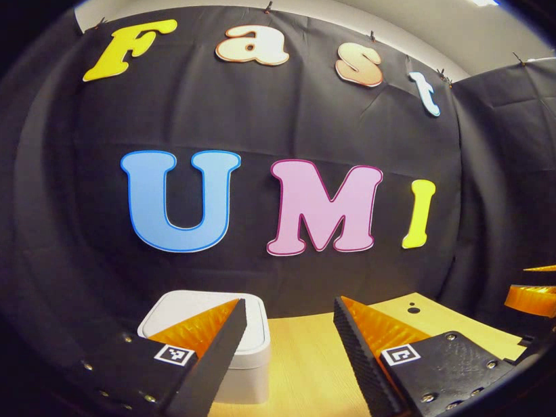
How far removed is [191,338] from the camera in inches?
3.57

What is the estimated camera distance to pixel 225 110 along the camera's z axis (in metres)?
0.543

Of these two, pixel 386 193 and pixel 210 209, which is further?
pixel 386 193

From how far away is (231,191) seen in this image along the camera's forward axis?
0.575 m

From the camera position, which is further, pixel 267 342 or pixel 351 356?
pixel 267 342

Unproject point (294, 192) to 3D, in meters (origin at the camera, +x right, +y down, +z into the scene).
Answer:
(0.045, -0.050, 0.600)

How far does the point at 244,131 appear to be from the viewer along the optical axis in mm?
561

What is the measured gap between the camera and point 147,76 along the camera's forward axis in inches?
18.56

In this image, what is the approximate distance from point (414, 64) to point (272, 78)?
2.427ft

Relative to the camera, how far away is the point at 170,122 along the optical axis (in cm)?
51.2

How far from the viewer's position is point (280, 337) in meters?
0.614

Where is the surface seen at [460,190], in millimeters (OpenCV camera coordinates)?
(847, -90, 742)

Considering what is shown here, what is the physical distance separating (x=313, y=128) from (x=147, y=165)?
492mm

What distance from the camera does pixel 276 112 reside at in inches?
22.50

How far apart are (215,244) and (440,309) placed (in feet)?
3.033

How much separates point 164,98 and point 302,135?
0.437m

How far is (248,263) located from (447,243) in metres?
0.868

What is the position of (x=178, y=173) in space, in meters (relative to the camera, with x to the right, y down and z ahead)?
(-0.270, -0.105, 0.536)

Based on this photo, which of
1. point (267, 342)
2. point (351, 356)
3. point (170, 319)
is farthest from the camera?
point (170, 319)

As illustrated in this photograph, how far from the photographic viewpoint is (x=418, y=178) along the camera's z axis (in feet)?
2.225

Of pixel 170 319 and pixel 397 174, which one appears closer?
pixel 170 319

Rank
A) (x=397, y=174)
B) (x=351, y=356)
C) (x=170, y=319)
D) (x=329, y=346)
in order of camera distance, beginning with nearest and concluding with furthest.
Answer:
(x=351, y=356) → (x=170, y=319) → (x=329, y=346) → (x=397, y=174)

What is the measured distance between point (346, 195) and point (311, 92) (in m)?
0.387
